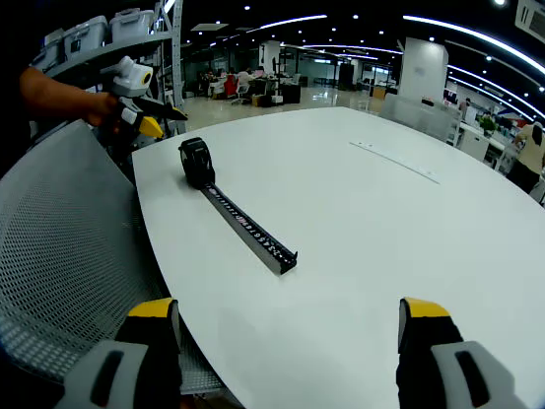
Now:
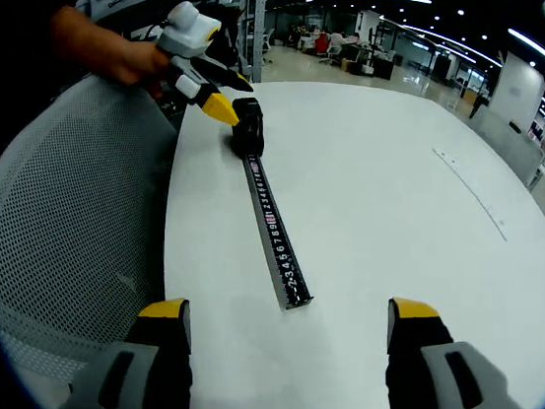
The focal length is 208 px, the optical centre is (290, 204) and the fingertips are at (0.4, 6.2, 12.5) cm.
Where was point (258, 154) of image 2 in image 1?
[212, 182]
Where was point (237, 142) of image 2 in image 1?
[191, 176]
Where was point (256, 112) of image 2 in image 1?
[203, 147]
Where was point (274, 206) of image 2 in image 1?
[241, 212]
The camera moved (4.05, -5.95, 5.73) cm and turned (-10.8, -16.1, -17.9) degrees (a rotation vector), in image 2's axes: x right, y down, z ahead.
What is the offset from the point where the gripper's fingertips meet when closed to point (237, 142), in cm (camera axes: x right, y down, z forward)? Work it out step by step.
Same point in image 1: (191, 176)
Lens distortion: too large to triangulate
Estimated depth ≈ 32.1 cm
Right of the camera ≈ -8.6 cm
Down from the camera ≈ -10.1 cm
Offset = (right, down, depth) - fingertips = (-8.6, -10.1, 32.1) - (0.4, 6.2, 12.5) = (-9.0, -16.3, 19.6) cm
Between the fingers? no
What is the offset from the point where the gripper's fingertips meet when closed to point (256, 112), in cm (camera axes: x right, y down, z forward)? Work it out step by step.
Same point in image 1: (203, 147)
Lens distortion: too large to triangulate
Estimated depth ≈ 29.3 cm
Right of the camera ≈ -5.1 cm
Down from the camera ≈ -14.0 cm
Offset = (right, down, depth) - fingertips = (-5.1, -14.0, 29.3) - (0.4, 6.2, 12.5) = (-5.5, -20.2, 16.8) cm
Between the fingers? no
